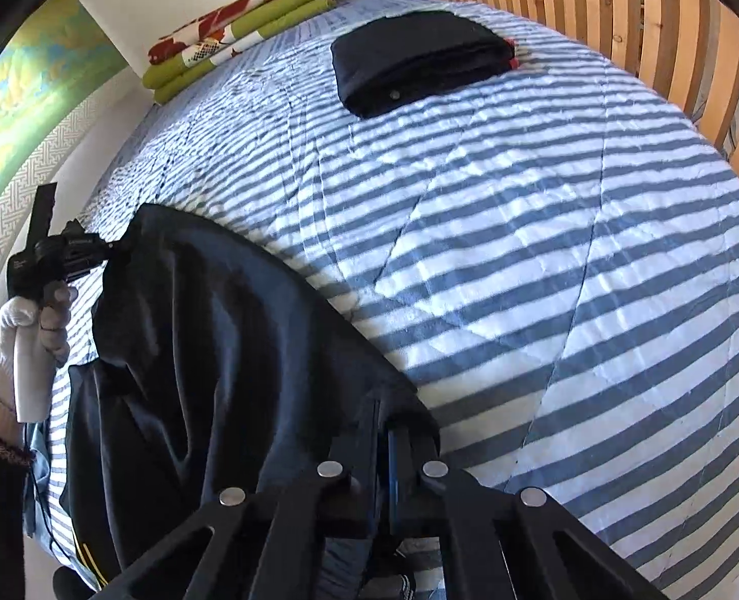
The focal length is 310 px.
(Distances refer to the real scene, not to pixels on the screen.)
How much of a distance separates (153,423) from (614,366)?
0.26m

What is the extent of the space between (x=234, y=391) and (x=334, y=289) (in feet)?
0.27

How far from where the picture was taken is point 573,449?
10.2 cm

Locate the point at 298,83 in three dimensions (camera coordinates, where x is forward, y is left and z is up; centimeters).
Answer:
(36.2, 10.3, 31.1)

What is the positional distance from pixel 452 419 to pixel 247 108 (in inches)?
18.93

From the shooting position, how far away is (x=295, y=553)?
0.04m

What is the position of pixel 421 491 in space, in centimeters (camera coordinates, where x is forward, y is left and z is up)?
(6.8, -1.3, -4.9)

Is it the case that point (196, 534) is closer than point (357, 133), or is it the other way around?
point (196, 534)

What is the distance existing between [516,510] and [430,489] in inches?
0.92

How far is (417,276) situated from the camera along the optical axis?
165 mm

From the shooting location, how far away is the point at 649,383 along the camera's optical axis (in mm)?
99

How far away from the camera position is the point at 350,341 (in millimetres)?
155

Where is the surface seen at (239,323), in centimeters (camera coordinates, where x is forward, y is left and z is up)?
(18.2, 8.0, -1.3)

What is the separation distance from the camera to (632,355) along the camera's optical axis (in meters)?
0.11

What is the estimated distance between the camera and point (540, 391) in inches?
4.67

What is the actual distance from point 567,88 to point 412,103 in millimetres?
154

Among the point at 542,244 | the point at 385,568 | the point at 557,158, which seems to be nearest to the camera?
the point at 385,568

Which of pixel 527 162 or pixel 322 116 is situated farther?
pixel 322 116

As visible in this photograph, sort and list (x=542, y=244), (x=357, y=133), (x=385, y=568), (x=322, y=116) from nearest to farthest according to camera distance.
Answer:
1. (x=385, y=568)
2. (x=542, y=244)
3. (x=357, y=133)
4. (x=322, y=116)

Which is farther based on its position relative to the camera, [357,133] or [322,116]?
[322,116]

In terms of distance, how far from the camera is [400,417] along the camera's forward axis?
0.343 ft

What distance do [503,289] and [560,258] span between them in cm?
3.8

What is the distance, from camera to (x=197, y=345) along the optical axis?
0.610 feet
